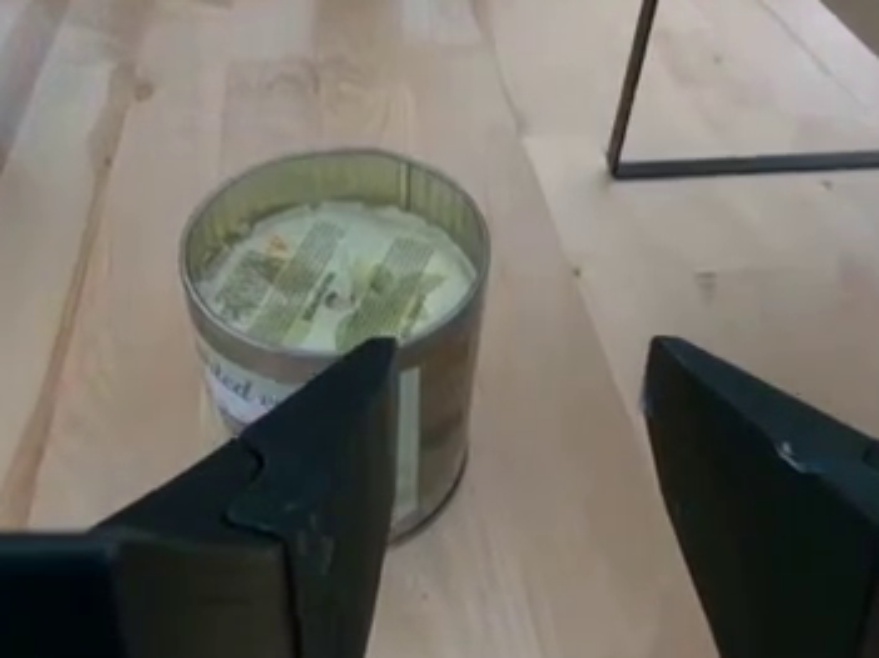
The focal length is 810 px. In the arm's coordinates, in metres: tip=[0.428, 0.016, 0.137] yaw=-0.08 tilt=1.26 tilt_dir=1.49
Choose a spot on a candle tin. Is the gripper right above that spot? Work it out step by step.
Candle tin: at (336, 318)
Going straight down, the gripper lands: below the picture
Error right in the picture ≈ -0.036 m
Error up in the picture ≈ 0.073 m
Picture right, in the arm's axes = (cos(yaw), sin(yaw)) = (cos(-0.08), sin(-0.08)) = (0.997, -0.080)
Picture up, in the arm's axes = (-sin(yaw), cos(yaw)) = (0.080, 0.997)
Move = error right × picture right + error up × picture up = -0.036 × (0.997, -0.080) + 0.073 × (0.080, 0.997) = (-0.030, 0.076) m
Goal = tip + move = (0.428, 0.016) + (-0.030, 0.076) = (0.398, 0.092) m
Length of the move = √((-0.030)² + 0.076²) = 0.082 m
Lined up (within 0.02 m)? 0.082 ≥ 0.02, so no
